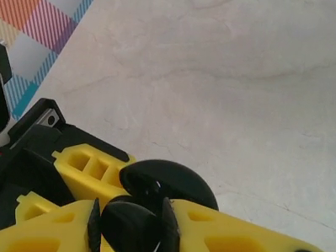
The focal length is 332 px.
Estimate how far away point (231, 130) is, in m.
0.404
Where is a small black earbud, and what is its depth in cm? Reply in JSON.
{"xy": [127, 227], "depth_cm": 8.4}
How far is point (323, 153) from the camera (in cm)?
33.3
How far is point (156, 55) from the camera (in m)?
0.535
